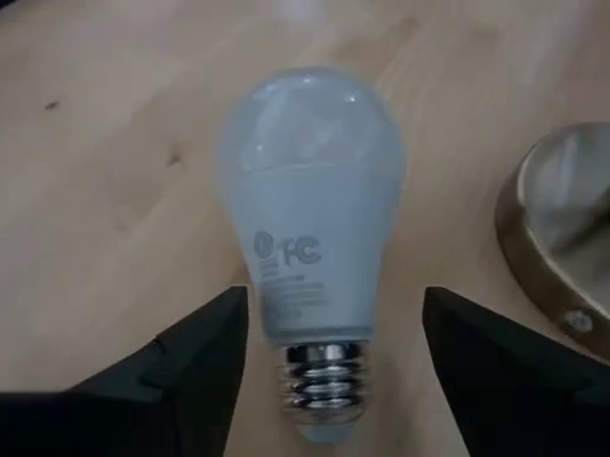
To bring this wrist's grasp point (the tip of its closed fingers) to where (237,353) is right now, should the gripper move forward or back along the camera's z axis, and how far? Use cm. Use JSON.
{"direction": "back", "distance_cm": 2.0}

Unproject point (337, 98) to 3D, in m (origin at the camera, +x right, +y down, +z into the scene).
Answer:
(0.009, -0.036, 0.113)

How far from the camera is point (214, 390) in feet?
0.245

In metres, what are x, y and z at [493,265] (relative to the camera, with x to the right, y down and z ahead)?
(0.066, 0.013, 0.145)

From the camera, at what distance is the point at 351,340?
10.3 centimetres

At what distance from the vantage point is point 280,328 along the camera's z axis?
0.344 feet

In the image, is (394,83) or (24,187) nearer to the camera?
(24,187)

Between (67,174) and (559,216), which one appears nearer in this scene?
(559,216)

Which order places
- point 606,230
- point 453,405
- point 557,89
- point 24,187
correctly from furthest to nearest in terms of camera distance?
1. point 557,89
2. point 24,187
3. point 606,230
4. point 453,405

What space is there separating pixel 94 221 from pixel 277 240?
0.283 feet

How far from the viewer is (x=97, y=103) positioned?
0.189 metres

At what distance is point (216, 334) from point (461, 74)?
186 millimetres

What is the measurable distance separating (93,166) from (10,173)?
0.110 feet

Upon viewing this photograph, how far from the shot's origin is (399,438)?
114mm

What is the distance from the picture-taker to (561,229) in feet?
0.441

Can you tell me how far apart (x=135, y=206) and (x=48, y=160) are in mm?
48

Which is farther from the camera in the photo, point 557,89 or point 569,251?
point 557,89

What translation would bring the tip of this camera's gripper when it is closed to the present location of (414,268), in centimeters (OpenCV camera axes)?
(3.0, -0.6, 3.4)

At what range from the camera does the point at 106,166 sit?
0.167 meters

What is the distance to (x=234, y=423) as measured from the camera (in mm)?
116

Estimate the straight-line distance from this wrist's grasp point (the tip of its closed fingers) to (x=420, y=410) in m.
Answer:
0.042

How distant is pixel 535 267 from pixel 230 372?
104 mm

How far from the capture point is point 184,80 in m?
0.198

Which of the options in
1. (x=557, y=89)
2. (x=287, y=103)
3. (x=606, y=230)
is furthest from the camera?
(x=557, y=89)

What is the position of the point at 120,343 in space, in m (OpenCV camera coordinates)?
(-0.058, 0.036, 0.128)

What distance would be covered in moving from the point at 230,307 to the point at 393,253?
77 mm

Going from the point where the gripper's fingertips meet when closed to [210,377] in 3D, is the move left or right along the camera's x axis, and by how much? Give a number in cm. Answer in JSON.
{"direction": "left", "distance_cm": 2.5}
